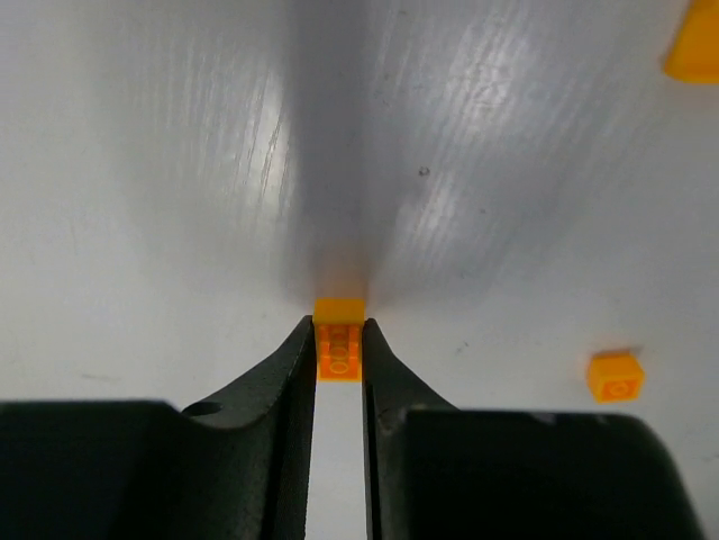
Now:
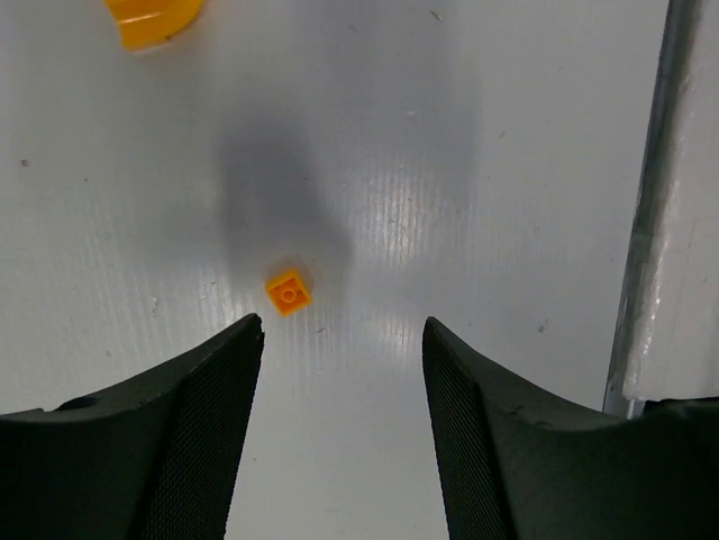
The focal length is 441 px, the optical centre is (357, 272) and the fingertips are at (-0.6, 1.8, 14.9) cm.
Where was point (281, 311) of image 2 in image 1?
[602, 398]
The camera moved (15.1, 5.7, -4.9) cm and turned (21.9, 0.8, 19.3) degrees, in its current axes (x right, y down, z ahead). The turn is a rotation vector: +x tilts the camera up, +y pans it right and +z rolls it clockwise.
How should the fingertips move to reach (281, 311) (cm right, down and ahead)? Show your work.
In image 1: (602, 398)
Lens distortion: small
With the camera's turn undone = (602, 398) rotated by (-21.9, -0.8, -19.3) degrees = (696, 496)
Disparity in x = 696 − 281 = 415 px
Pixels from centre = 696 − 357 = 339 px
Depth = (focal length × move right − pixels from centre × move ahead) / disparity = (441 × 15.1 − 339 × (-4.9)) / 415 = (6659.1 − (-1661.1)) / 415 = 8320.2 / 415 = 20.0 cm
Right of the camera = (x − centre x) × depth / focal length = (281 − 357) × 20.0 / 441 = -3.4 cm
Down from the camera = (y − centre y) × depth / focal length = (311 − 272) × 20.0 / 441 = 1.8 cm
Offset = (right, down, depth) − fingertips = (-3.4, 1.8, 20.0) − (-0.6, 1.8, 14.9) = (-2.8, 0.0, 5.1) cm
Would the fingertips close on that exact spot? no
